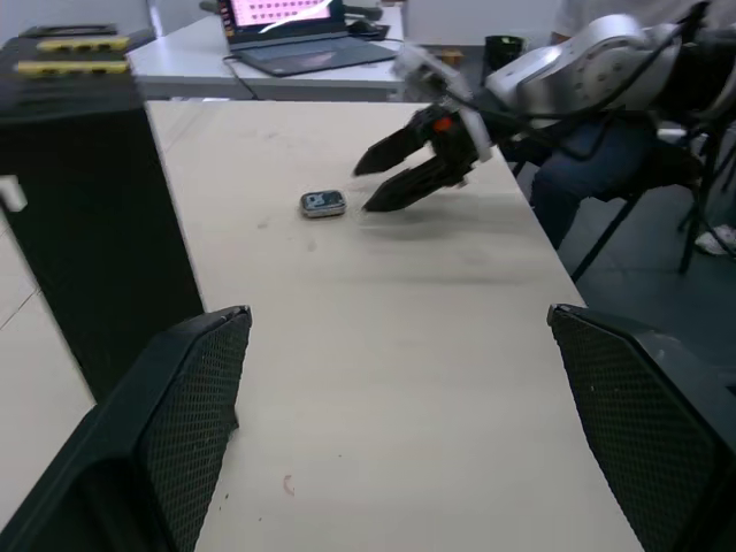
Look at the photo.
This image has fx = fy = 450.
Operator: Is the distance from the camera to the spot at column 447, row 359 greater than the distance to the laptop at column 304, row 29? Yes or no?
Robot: No.
